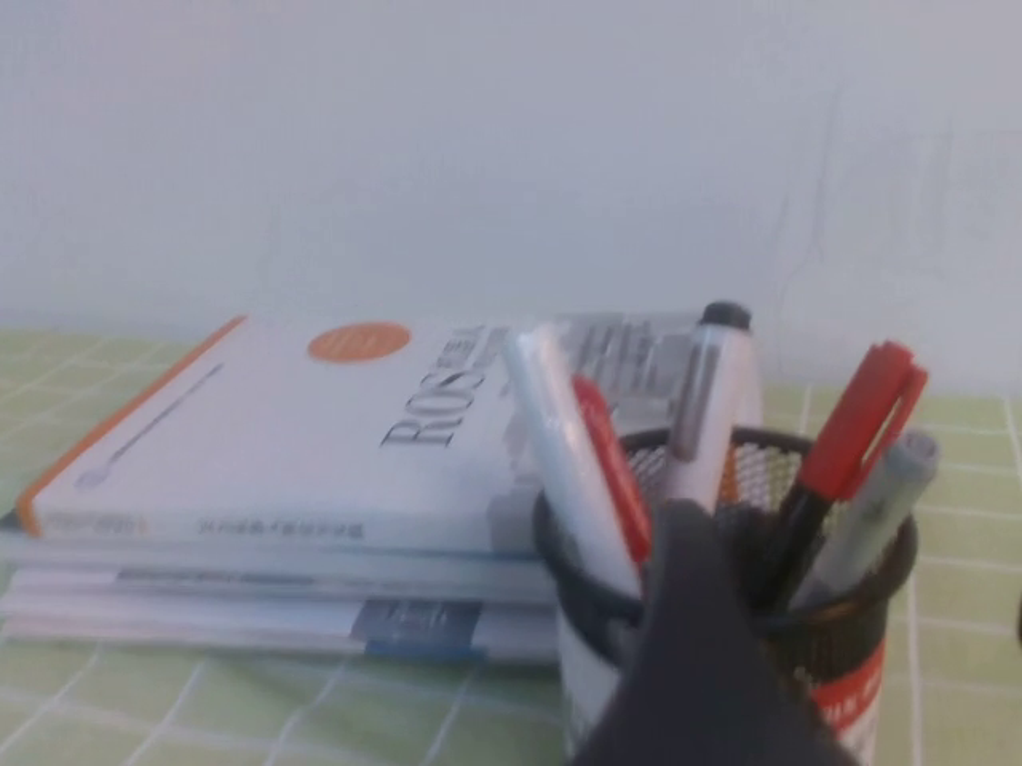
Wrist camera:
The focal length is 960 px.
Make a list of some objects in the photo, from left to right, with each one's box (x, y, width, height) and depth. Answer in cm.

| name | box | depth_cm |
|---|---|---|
| white book | [0, 570, 556, 92] | 34.2 |
| white book | [18, 314, 677, 245] | 38.9 |
| white marker | [503, 326, 137, 271] | 23.9 |
| red marker | [572, 375, 80, 190] | 24.6 |
| white marker | [663, 302, 96, 213] | 26.9 |
| red marker | [752, 342, 176, 268] | 24.5 |
| gray marker | [789, 431, 150, 179] | 20.4 |

